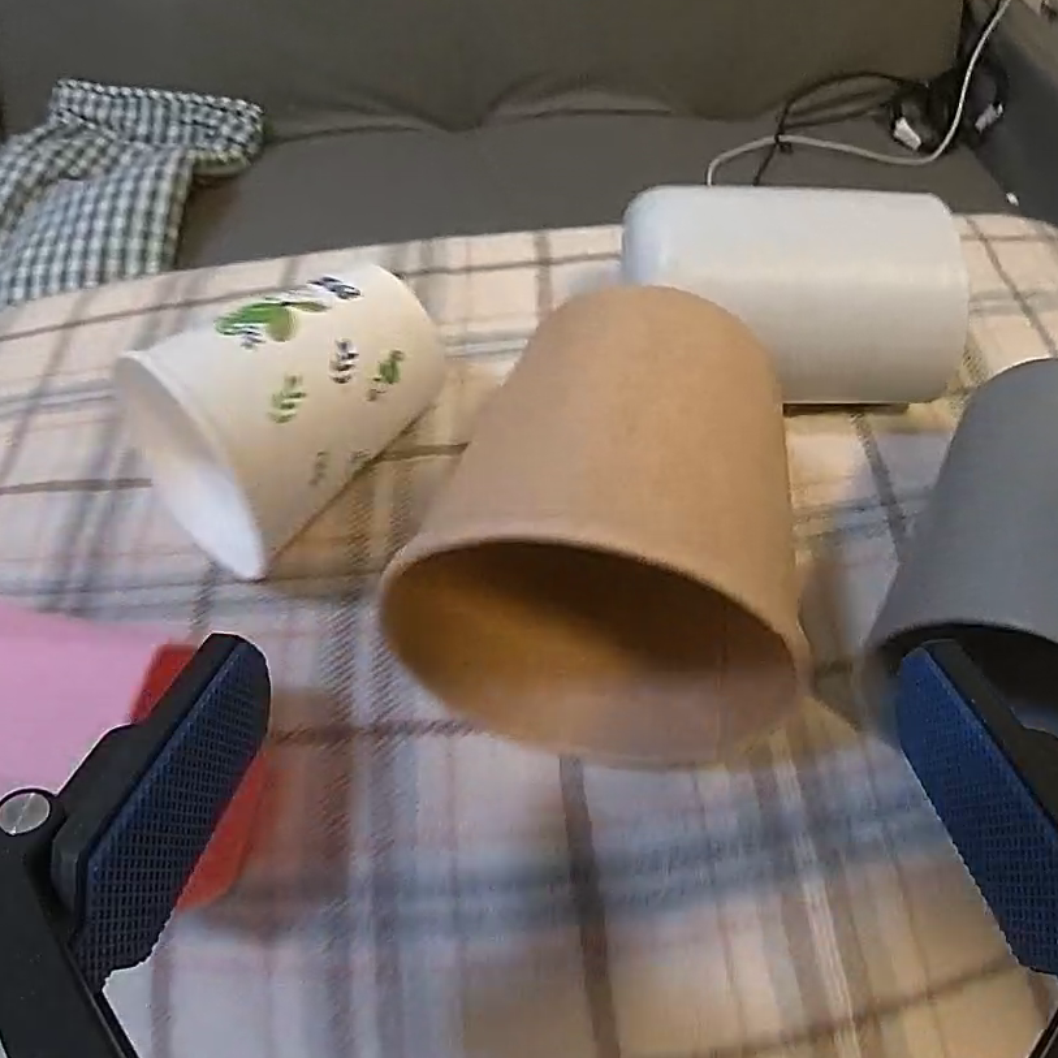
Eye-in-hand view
Could you tell me the width of the brown paper cup, in cm?
7.5 cm
What's the overall length of the brown paper cup, in cm?
11.1 cm
Report the depth value at the plaid blanket at column 489, row 977. Give it in cm.
14.6 cm
